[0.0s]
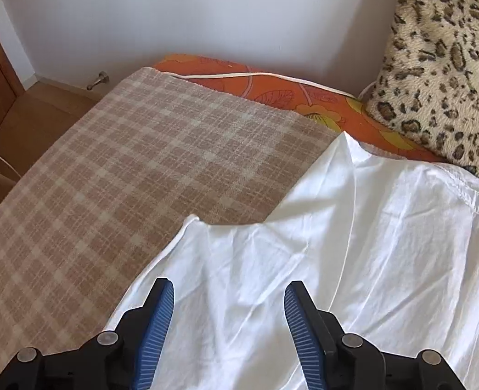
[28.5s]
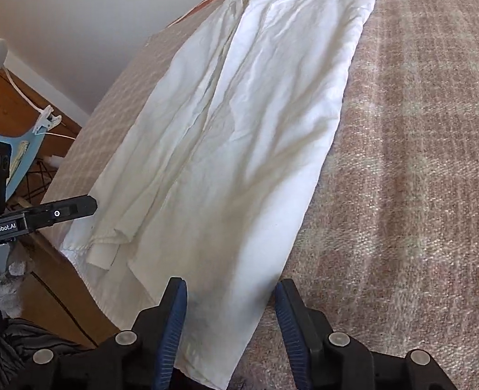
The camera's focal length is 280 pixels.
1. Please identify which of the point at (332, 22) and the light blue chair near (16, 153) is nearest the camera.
Closer: the point at (332, 22)
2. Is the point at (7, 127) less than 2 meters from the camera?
yep
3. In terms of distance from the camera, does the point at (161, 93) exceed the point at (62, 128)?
nope
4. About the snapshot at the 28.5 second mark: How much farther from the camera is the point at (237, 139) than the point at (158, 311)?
0.088 meters, approximately.
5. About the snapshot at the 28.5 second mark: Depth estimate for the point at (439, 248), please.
The point at (439, 248) sits about 0.092 meters away.
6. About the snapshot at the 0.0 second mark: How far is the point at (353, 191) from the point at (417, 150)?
roughly 0.135 meters
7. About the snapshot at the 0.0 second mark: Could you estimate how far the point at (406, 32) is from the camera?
Estimated at 0.245 meters.
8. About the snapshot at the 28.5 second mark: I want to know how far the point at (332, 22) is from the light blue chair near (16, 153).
Somewhere around 1.065 meters.
